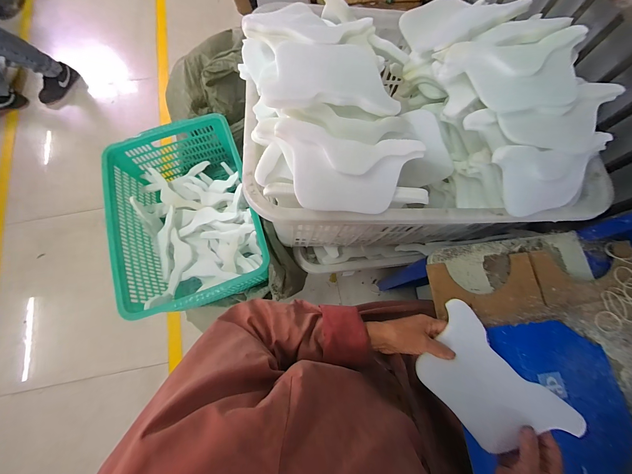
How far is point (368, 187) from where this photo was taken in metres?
0.480

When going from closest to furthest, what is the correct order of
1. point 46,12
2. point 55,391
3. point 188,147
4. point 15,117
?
point 188,147
point 55,391
point 15,117
point 46,12

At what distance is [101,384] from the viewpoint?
1.169 metres

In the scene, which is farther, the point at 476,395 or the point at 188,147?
the point at 188,147

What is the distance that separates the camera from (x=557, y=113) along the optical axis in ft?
1.620

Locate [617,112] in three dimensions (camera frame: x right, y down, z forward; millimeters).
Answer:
(730, -301, 652)

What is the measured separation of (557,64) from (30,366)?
78.39 inches

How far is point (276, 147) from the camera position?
48.2 cm

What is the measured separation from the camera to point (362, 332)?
1.373ft

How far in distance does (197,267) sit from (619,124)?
3.941 ft

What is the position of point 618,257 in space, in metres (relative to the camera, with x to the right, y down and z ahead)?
(0.665, 0.046, 0.594)

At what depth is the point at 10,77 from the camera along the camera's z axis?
4.677 ft

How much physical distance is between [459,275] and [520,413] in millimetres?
268

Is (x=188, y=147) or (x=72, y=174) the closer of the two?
(x=188, y=147)

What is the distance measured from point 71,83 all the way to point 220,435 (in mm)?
2007

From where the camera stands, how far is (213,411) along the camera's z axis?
216 mm

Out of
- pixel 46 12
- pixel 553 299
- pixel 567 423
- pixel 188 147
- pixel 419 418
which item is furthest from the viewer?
pixel 46 12

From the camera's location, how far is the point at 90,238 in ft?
4.265

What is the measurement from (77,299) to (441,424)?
1.547m

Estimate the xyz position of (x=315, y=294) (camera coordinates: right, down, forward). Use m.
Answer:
(-0.001, 0.256, 1.209)

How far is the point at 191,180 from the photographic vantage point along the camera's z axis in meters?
0.986

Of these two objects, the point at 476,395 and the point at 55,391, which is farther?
the point at 55,391

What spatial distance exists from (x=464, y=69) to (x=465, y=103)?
6.1 cm
